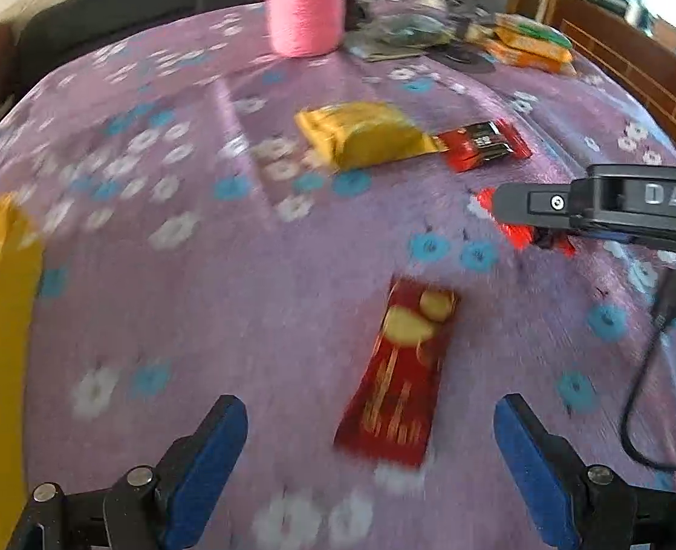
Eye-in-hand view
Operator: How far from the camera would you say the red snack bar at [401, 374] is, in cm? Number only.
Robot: 14.4
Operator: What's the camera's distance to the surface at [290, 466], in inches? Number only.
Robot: 4.9
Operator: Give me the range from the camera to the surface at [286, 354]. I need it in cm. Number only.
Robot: 15.3
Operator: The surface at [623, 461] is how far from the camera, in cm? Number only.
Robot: 11.5
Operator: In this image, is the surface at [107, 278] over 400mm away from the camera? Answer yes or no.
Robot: No.
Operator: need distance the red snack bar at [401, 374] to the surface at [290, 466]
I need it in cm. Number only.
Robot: 5.7
